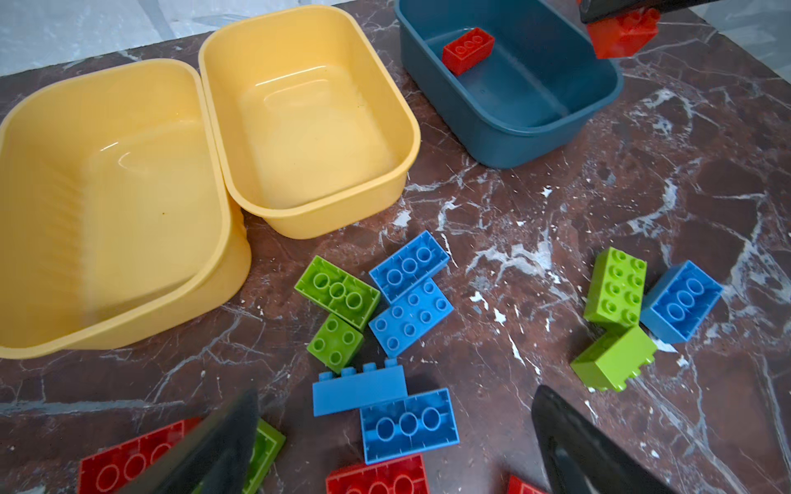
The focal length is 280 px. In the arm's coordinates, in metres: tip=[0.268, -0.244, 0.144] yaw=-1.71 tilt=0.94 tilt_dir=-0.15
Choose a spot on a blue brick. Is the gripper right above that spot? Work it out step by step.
Blue brick: pixel (408, 426)
Going straight down, the gripper lands at: (388, 401)
Offset right in the picture ≈ 0.014 m
Offset up in the picture ≈ -0.015 m
Picture right, in the arm's axes = (cos(yaw), sin(yaw)) = (cos(-1.71), sin(-1.71)) = (-0.139, -0.990)
Picture up, in the arm's axes = (-sin(yaw), cos(yaw)) = (0.990, -0.139)
Move = offset right × picture right + offset up × picture up = 0.014 × (-0.139, -0.990) + (-0.015) × (0.990, -0.139) = (-0.017, -0.012) m
Target = tip + move = (0.268, -0.244) + (-0.017, -0.012) = (0.251, -0.256) m
Length of the move = √((-0.017)² + (-0.012)²) = 0.021 m
Lined up (within 0.02 m)? 0.021 ≥ 0.02, so no
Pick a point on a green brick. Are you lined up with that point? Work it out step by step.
Green brick: pixel (328, 285)
Going straight down, the gripper lands at: (388, 401)
Offset right in the picture ≈ -0.050 m
Offset up in the picture ≈ 0.080 m
Picture right, in the arm's axes = (cos(yaw), sin(yaw)) = (cos(-1.71), sin(-1.71)) = (-0.139, -0.990)
Picture up, in the arm's axes = (-sin(yaw), cos(yaw)) = (0.990, -0.139)
Move = offset right × picture right + offset up × picture up = -0.050 × (-0.139, -0.990) + 0.080 × (0.990, -0.139) = (0.086, 0.038) m
Target = tip + move = (0.268, -0.244) + (0.086, 0.038) = (0.354, -0.206) m
Length of the move = √(0.086² + 0.038²) = 0.094 m
Lined up (within 0.02 m)? 0.094 ≥ 0.02, so no
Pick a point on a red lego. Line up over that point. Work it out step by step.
Red lego: pixel (471, 48)
Going straight down, the gripper lands at: (388, 401)
Offset right in the picture ≈ 0.105 m
Offset up in the picture ≈ 0.370 m
Picture right, in the arm's axes = (cos(yaw), sin(yaw)) = (cos(-1.71), sin(-1.71)) = (-0.139, -0.990)
Picture up, in the arm's axes = (-sin(yaw), cos(yaw)) = (0.990, -0.139)
Move = offset right × picture right + offset up × picture up = 0.105 × (-0.139, -0.990) + 0.370 × (0.990, -0.139) = (0.352, -0.155) m
Target = tip + move = (0.268, -0.244) + (0.352, -0.155) = (0.620, -0.399) m
Length of the move = √(0.352² + (-0.155)²) = 0.385 m
Lined up already (within 0.02 m)? 0.385 ≥ 0.02, so no
